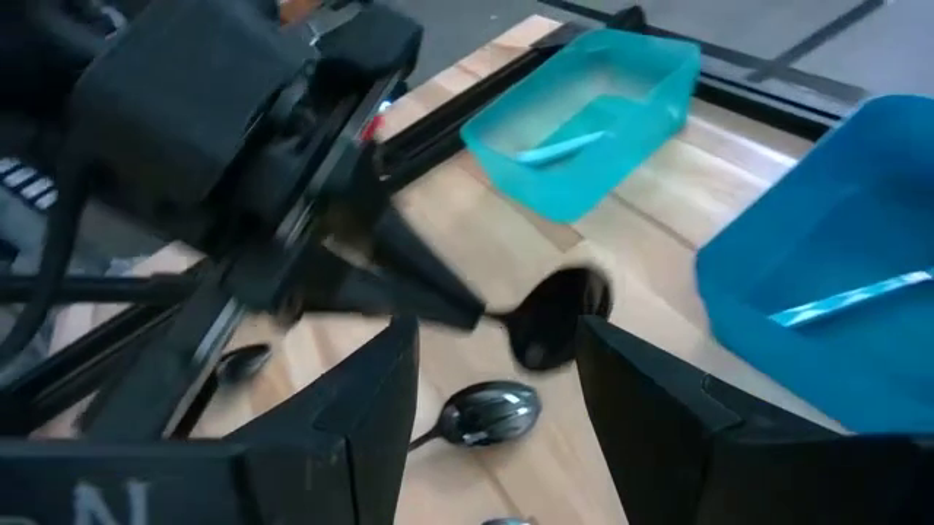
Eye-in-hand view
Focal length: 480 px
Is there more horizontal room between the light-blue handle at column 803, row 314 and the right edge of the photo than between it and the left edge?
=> No
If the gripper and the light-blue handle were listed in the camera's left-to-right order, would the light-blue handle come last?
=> Yes
